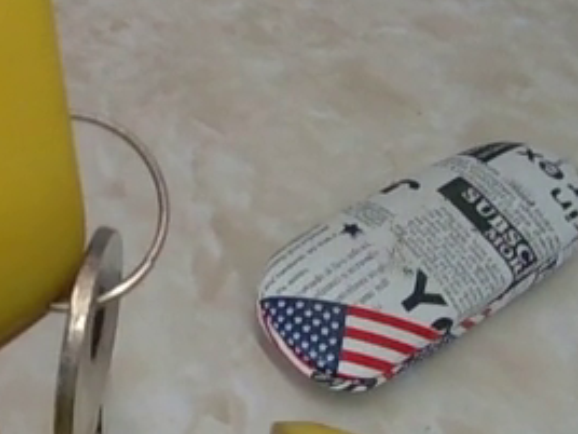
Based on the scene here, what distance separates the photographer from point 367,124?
45.1 cm

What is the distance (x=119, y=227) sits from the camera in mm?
366

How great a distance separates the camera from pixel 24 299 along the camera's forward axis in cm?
6.2

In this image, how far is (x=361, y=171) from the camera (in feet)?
1.383

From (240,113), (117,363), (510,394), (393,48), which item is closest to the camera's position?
(117,363)

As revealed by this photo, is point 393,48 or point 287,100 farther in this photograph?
point 393,48

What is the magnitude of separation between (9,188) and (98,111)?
0.379 metres

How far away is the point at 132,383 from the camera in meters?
0.311

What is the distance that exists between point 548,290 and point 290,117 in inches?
5.81

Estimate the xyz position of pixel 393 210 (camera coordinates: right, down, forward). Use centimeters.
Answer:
(3.9, -0.3, 34.4)

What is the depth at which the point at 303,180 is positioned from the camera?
0.409m

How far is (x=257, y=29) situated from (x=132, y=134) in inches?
5.14

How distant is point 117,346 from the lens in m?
0.321

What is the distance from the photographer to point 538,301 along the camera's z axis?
37.7 cm

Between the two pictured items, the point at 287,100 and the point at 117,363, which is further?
the point at 287,100

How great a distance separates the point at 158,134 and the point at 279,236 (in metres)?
0.087

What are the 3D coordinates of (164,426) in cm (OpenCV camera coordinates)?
(-4.4, 7.3, 30.1)

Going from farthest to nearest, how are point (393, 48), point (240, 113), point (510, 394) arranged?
point (393, 48) > point (240, 113) > point (510, 394)

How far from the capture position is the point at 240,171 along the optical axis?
1.338ft

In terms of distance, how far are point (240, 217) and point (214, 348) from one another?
75mm

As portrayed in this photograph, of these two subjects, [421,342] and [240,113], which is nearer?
[421,342]

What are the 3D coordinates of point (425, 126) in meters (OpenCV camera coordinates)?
(0.069, -0.048, 0.457)

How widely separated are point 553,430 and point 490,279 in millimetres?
56
